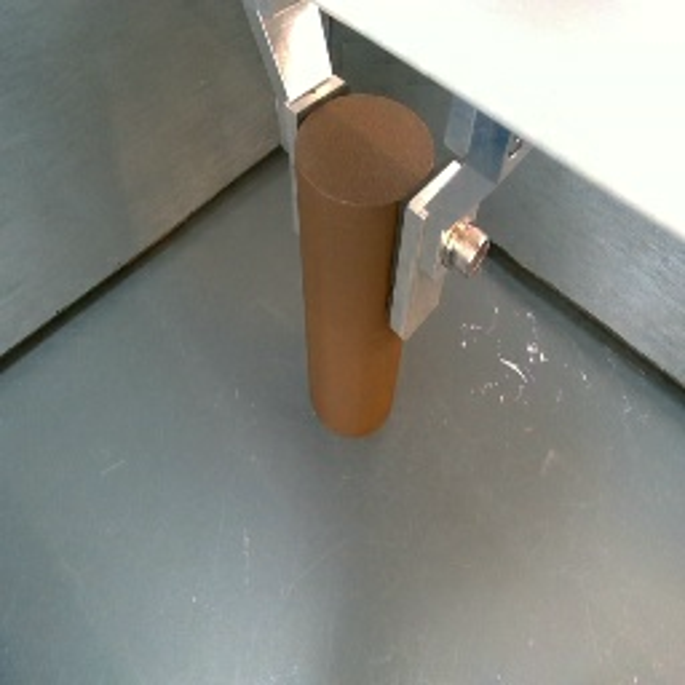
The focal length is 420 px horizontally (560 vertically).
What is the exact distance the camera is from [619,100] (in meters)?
0.06

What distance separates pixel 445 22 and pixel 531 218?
0.559ft

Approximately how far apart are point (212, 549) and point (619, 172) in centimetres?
16.2

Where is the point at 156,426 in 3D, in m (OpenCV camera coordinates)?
(-0.082, 0.028, 0.192)

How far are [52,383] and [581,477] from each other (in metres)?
0.25

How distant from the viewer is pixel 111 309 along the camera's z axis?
22.2 centimetres

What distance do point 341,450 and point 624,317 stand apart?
0.15m

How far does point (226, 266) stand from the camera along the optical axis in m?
0.24

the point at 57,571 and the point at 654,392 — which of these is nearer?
the point at 57,571

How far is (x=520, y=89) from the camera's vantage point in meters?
0.07

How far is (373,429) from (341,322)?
0.06 metres

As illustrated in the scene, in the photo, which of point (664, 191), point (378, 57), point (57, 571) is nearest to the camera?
point (664, 191)

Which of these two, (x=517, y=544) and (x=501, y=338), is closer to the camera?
(x=517, y=544)

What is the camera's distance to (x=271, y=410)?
0.20 meters

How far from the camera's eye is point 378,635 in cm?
15.5

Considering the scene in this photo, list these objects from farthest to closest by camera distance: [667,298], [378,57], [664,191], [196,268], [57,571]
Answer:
[378,57]
[196,268]
[667,298]
[57,571]
[664,191]

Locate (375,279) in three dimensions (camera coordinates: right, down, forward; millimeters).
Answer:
(13, -15, 131)

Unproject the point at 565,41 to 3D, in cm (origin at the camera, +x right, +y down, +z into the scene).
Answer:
(3.6, -3.5, 6.4)

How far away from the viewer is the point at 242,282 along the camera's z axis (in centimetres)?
23.2

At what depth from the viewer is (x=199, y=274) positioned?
0.23 meters

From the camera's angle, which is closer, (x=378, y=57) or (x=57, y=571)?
(x=57, y=571)

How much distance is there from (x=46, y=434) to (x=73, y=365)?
0.03 metres

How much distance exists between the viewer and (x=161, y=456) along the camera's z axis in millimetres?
186
